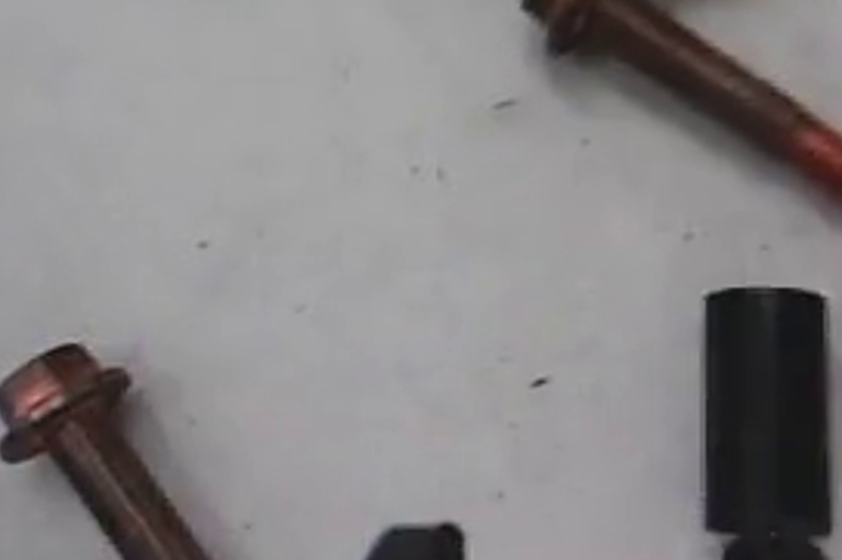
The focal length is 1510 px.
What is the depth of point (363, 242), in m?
0.227
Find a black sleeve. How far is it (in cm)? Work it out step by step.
Position in the image: (763, 413)
Endpoints: (704, 413), (828, 413)
Apparent size = 828 - 704 = 124 px
Real size: about 1.7 cm
Depth = focal length * real size / apparent size = 1510 * 1.7 / 124 = 20.7 cm
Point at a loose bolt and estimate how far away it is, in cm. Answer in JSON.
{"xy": [140, 512], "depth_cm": 21.4}
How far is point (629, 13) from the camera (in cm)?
22.7
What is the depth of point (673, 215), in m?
0.226
